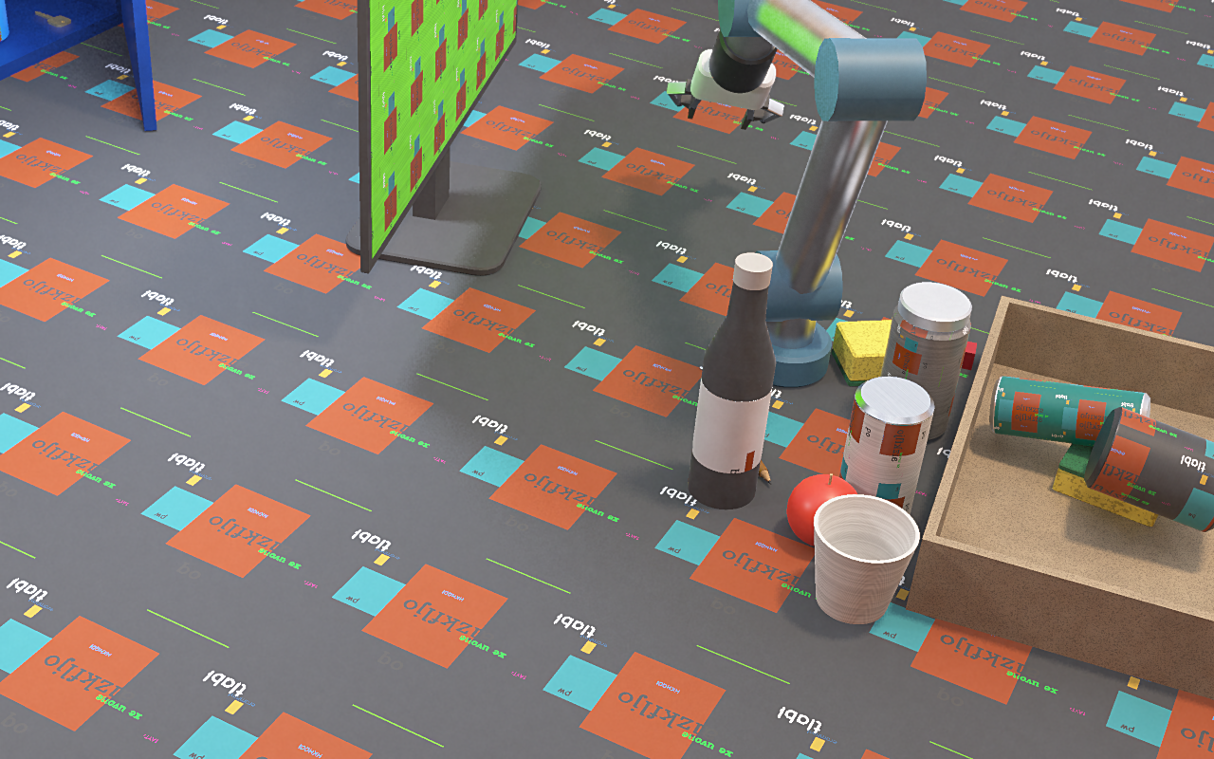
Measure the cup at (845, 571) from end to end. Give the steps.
Real size ≈ 10.2 cm
Edge pixels: (826, 613), (880, 499)
Size in pixels = sqrt((880 - 826)^2 + (613 - 499)^2) = 126 px
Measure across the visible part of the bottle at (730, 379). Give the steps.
Real size ≈ 5.9 cm
Edge pixels: (702, 376), (772, 385)
Size in pixels = sqrt((772 - 702)^2 + (385 - 376)^2) = 71 px
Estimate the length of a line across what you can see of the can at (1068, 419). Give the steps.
Real size ≈ 5.1 cm
Edge pixels: (1066, 442), (1073, 384)
Size in pixels = sqrt((1073 - 1066)^2 + (442 - 384)^2) = 58 px
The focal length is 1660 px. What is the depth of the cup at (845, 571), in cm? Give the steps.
Distance = focal length * real size / size in pixels = 1660 * 10.2 / 126 = 134.4 cm
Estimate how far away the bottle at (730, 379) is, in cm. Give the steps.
Distance = focal length * real size / size in pixels = 1660 * 5.9 / 71 = 137.9 cm
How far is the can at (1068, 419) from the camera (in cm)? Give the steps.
Distance = focal length * real size / size in pixels = 1660 * 5.1 / 58 = 146.0 cm
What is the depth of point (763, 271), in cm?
131.5
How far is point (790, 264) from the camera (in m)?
1.517
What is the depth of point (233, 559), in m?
1.336
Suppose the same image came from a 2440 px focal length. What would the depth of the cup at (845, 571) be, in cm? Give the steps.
Distance = focal length * real size / size in pixels = 2440 * 10.2 / 126 = 197.5 cm
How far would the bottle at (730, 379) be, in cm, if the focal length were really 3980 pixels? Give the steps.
Distance = focal length * real size / size in pixels = 3980 * 5.9 / 71 = 330.7 cm
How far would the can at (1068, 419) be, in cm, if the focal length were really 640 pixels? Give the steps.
Distance = focal length * real size / size in pixels = 640 * 5.1 / 58 = 56.3 cm
